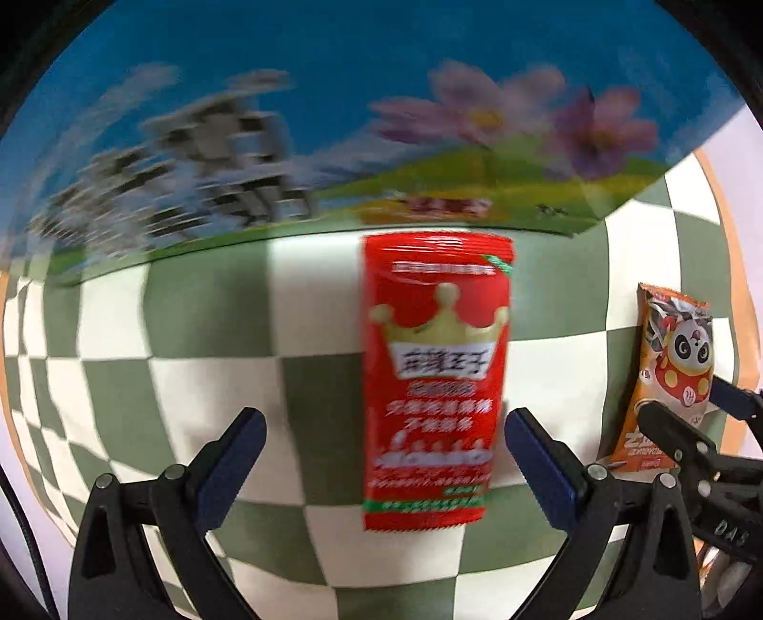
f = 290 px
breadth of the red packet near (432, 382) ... 5.1 cm
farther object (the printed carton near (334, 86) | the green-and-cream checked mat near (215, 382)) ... The green-and-cream checked mat
